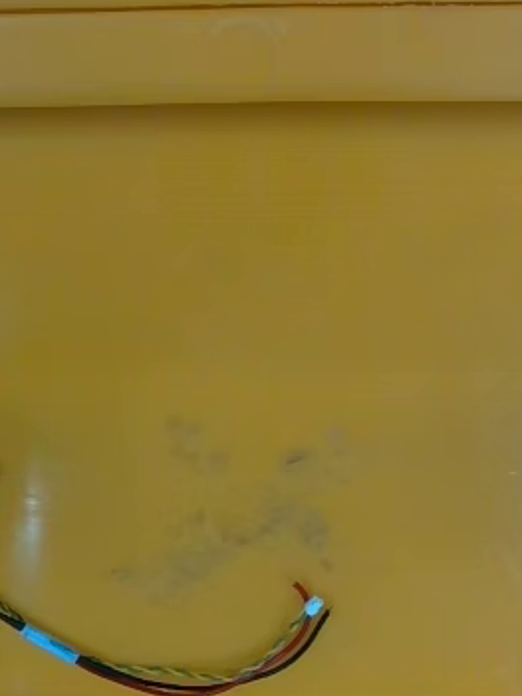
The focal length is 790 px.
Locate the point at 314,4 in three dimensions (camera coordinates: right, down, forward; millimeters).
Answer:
(8, -55, 125)

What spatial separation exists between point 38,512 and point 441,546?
0.131 meters

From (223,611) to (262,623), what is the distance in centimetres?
1.5

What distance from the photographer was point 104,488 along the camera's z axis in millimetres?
246

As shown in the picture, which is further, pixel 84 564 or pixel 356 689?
pixel 356 689

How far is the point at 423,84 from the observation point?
13.0 cm

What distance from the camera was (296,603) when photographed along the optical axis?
0.266 metres

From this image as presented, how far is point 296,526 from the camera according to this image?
0.252m

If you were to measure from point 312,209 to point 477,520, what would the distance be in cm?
11.5

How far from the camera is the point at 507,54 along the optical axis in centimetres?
12.8

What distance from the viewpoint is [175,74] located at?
0.427ft

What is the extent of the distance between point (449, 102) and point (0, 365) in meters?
0.149

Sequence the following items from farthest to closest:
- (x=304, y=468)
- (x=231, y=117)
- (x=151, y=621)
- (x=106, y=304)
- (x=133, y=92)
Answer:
(x=151, y=621) → (x=304, y=468) → (x=106, y=304) → (x=231, y=117) → (x=133, y=92)

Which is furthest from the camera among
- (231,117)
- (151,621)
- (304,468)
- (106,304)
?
(151,621)

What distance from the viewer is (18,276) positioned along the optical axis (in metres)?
0.216

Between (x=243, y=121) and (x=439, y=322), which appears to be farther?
(x=439, y=322)

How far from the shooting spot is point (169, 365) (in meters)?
0.227

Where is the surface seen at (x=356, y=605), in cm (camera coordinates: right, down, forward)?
(3.2, 8.8, 26.6)

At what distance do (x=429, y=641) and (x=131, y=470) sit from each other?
0.400 feet

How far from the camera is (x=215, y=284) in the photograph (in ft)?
0.709

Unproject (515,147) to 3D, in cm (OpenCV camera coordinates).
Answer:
(6.4, -5.0, 19.9)

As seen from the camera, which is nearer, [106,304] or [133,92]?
[133,92]

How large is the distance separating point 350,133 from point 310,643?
0.175 metres
